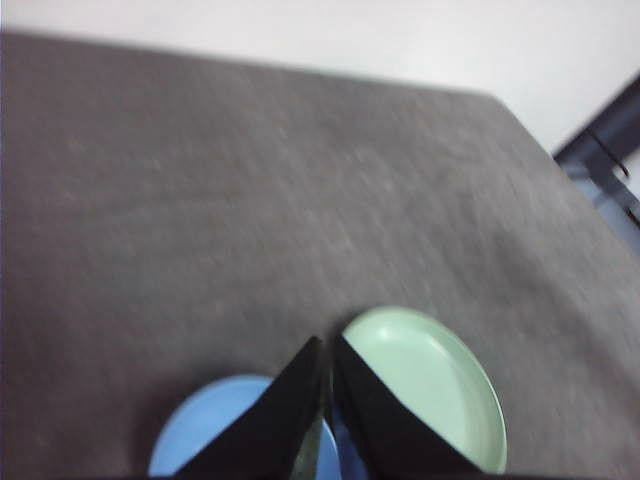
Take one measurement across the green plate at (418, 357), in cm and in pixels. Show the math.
Actual span ≈ 19.2 cm
Edge pixels: (370, 310), (506, 446)
Span in pixels = √((506 − 370)² + (446 − 310)²) = 192 px
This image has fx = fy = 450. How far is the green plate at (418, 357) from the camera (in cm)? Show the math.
Distance from the camera = focal length × actual span / span in pixels = 450 × 19.2 / 192 = 45.0 cm
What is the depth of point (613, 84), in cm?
130.5
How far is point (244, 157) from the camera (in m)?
0.580
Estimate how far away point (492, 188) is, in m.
0.829
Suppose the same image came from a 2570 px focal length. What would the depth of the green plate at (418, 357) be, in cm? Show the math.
Distance from the camera = focal length × actual span / span in pixels = 2570 × 19.2 / 192 = 257.0 cm
